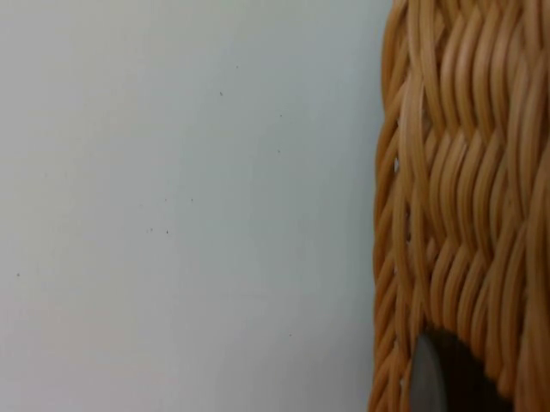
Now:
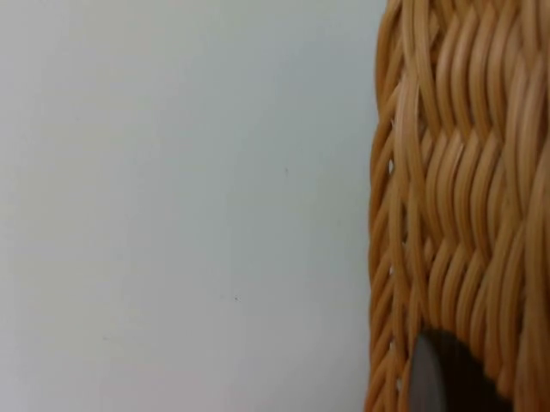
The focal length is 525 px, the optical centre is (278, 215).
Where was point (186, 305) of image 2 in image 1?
[111, 239]
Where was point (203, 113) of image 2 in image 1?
[120, 27]
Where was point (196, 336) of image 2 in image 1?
[123, 272]
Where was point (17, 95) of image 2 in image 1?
out of view
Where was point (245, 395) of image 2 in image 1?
[179, 331]
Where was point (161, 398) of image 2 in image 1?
[87, 337]
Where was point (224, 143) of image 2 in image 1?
[146, 62]
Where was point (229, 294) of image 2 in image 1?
[158, 228]
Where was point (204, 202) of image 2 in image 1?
[125, 128]
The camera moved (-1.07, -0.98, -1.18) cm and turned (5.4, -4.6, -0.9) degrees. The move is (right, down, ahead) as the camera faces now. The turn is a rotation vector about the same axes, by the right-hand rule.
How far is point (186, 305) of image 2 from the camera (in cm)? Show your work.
Match in image 1: (111, 239)
Lens distortion: small
With the camera's turn undone = (111, 239) rotated by (-5.4, 4.6, 0.9) degrees = (154, 286)
Disparity in x = 154 − 186 = -32 px
Pixels from centre = 154 − 278 = -124 px
Depth = (focal length × move right − pixels from centre × move ahead) / disparity = (525 × (-1.07) − (-124) × (-1.18)) / (-32) = (-561.75 − 146.32) / (-32) = -708.07 / (-32) = 22.1 cm
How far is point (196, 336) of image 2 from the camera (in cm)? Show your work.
Match in image 1: (123, 272)
Lens distortion: small
With the camera's turn undone = (123, 272) rotated by (-5.4, 4.6, 0.9) degrees = (165, 319)
Disparity in x = 165 − 196 = -31 px
Pixels from centre = 165 − 278 = -113 px
Depth = (focal length × move right − pixels from centre × move ahead) / disparity = (525 × (-1.07) − (-113) × (-1.18)) / (-31) = (-561.75 − 133.34) / (-31) = -695.09 / (-31) = 22.4 cm
